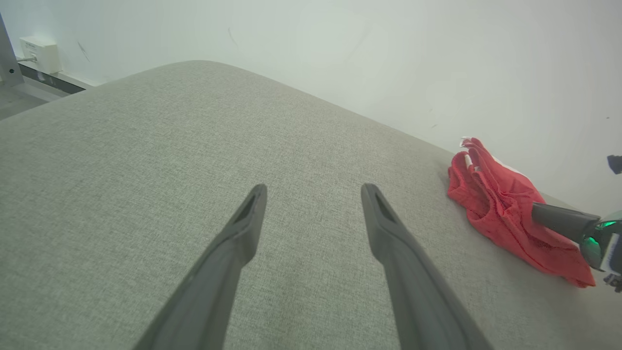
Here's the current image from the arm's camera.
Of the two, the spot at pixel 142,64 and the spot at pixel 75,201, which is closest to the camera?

The spot at pixel 75,201.

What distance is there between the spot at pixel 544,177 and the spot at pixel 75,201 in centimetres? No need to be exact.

Approx. 98 cm.

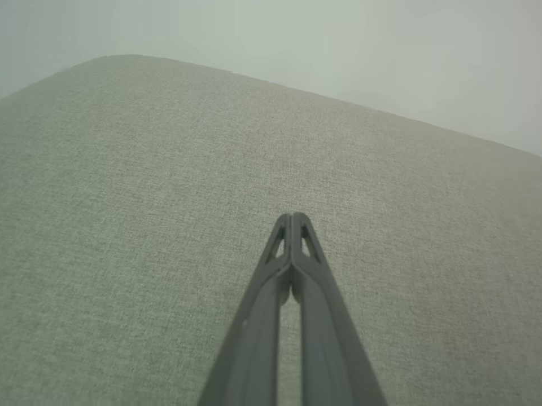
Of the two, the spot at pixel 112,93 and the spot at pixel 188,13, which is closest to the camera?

The spot at pixel 112,93.

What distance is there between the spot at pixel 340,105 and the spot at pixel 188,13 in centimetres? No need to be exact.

Approx. 39 cm.

